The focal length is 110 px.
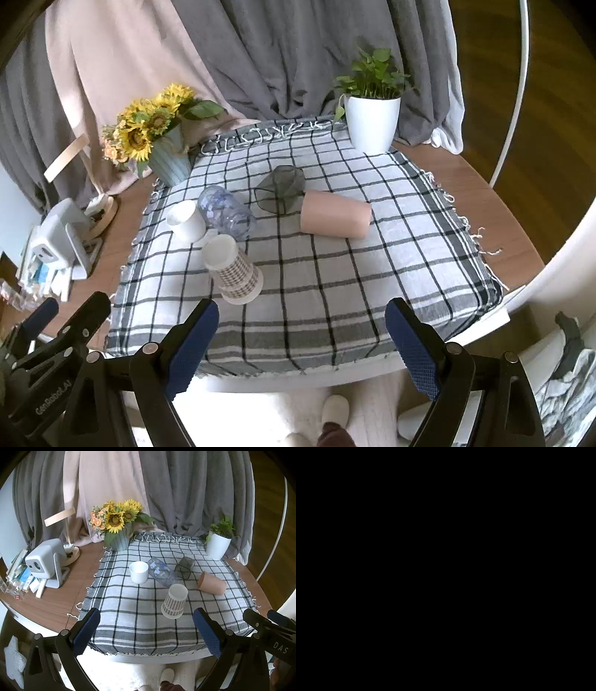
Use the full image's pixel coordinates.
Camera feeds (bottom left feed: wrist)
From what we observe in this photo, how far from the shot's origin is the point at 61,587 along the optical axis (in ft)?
1.31

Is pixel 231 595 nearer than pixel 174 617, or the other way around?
pixel 174 617

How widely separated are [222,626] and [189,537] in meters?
0.58

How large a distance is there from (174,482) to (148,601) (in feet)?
1.96

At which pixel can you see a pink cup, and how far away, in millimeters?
(212, 583), 358 millimeters

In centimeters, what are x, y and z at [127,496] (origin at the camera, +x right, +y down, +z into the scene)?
(-10.7, -44.2, 51.1)

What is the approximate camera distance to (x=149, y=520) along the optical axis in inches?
22.30

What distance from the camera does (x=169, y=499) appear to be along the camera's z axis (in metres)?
0.50

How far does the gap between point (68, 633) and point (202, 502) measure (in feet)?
2.34

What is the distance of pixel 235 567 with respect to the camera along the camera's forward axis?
541 millimetres

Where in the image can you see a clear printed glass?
(163, 575)

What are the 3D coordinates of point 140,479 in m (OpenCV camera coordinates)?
(-0.037, -0.562, 0.478)

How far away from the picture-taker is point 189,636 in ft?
0.91

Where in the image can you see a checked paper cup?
(175, 602)

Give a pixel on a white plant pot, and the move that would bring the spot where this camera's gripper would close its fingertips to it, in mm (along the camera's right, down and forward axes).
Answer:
(218, 546), offset (386, -195, 377)

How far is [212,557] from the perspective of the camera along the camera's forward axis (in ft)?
1.91

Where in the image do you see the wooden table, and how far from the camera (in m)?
[55, 599], 0.354 m

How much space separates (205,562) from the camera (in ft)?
1.80

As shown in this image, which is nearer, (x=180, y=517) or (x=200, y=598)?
(x=200, y=598)

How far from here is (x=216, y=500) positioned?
46.0 centimetres

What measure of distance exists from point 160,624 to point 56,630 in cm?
35.1

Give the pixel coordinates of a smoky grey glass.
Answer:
[185, 567]

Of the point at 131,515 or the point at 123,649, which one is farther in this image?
the point at 131,515
